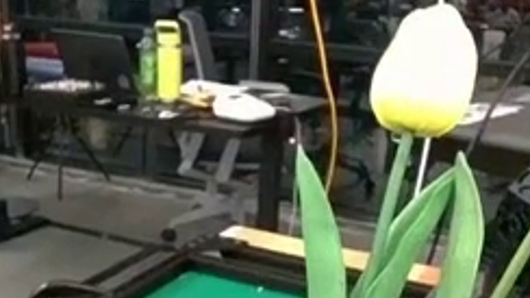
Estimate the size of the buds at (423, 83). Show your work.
Real span ~ 4.5 cm
Edges: (423, 7), (423, 135)
Apparent span = 135 - 7 = 128 px
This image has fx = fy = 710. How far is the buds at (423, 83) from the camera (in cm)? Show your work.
Distance from the camera = focal length * real span / apparent span = 710 * 4.5 / 128 = 25.0 cm
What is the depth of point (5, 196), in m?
3.27
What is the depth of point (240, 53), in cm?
342.6
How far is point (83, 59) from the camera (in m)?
2.34
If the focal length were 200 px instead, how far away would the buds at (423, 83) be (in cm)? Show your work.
Distance from the camera = focal length * real span / apparent span = 200 * 4.5 / 128 = 7.0 cm
